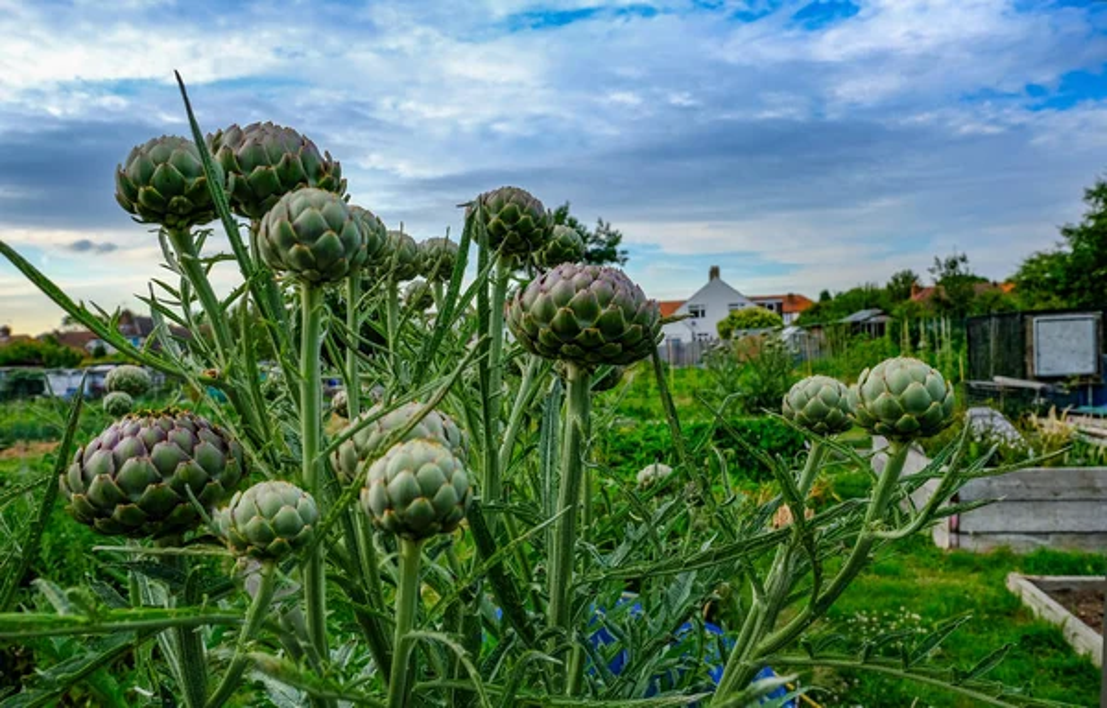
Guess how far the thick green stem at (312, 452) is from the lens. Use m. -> 0.940 m
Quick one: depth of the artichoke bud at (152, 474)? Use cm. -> 94.9 cm
